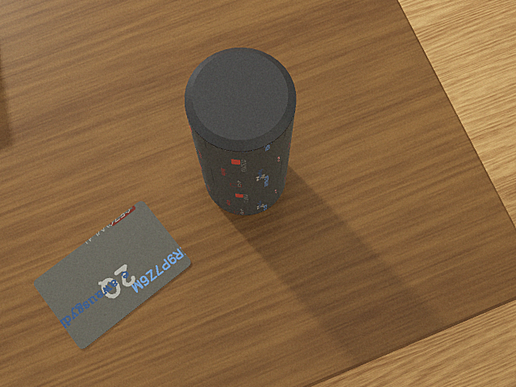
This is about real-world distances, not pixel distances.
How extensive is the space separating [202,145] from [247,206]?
0.09 metres

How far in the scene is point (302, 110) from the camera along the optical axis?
461 millimetres

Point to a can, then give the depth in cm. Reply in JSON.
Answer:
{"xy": [242, 127], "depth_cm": 31.5}

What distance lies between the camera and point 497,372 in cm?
111.7

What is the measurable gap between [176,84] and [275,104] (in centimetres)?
16.5

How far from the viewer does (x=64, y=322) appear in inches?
16.65

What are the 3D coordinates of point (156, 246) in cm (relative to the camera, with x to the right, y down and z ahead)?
(-6.4, 3.4, 43.6)

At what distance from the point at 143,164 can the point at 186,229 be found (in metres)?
0.05

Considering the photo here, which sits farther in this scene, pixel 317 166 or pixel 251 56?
pixel 317 166

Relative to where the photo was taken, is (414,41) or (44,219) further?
(414,41)

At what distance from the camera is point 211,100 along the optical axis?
1.045 feet

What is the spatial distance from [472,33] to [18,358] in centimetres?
109.8

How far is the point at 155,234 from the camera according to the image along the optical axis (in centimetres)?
43.8

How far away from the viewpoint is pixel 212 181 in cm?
38.5

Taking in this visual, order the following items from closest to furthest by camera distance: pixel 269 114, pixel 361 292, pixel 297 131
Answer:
pixel 269 114 → pixel 361 292 → pixel 297 131

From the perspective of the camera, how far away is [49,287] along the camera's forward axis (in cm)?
42.9

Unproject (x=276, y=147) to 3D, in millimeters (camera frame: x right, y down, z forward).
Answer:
(9, -22, 332)

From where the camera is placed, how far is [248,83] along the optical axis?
32.1 cm
